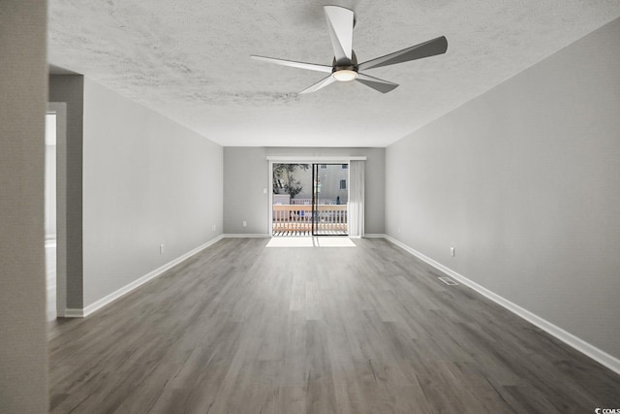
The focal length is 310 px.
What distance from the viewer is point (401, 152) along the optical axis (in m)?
6.81

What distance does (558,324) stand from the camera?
256 cm

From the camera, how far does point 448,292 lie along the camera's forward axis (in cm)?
370

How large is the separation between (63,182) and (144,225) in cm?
122

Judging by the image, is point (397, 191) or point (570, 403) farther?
point (397, 191)

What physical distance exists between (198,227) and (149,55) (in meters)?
4.09

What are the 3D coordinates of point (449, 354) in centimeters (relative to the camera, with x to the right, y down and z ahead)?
(102, 107, 227)

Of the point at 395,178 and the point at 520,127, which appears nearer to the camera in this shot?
the point at 520,127

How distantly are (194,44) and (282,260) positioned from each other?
12.3 ft

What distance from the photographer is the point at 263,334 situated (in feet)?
8.54

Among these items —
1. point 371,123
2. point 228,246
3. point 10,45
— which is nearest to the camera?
point 10,45

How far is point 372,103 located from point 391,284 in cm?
236

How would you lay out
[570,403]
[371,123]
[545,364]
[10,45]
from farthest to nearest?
[371,123] > [545,364] > [570,403] > [10,45]

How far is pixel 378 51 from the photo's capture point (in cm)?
261

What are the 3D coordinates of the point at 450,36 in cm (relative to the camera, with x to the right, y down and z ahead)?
(106, -128, 234)

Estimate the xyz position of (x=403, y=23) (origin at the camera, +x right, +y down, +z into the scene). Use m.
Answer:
(0.65, -1.28, 2.17)

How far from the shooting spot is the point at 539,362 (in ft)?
7.09

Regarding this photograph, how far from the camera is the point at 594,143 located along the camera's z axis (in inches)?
89.4

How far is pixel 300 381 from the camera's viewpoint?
6.36 ft

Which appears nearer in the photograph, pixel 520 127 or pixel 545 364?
pixel 545 364

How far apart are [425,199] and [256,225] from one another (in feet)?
14.3

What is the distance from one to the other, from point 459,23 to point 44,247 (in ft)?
8.62

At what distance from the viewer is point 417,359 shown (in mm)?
2199
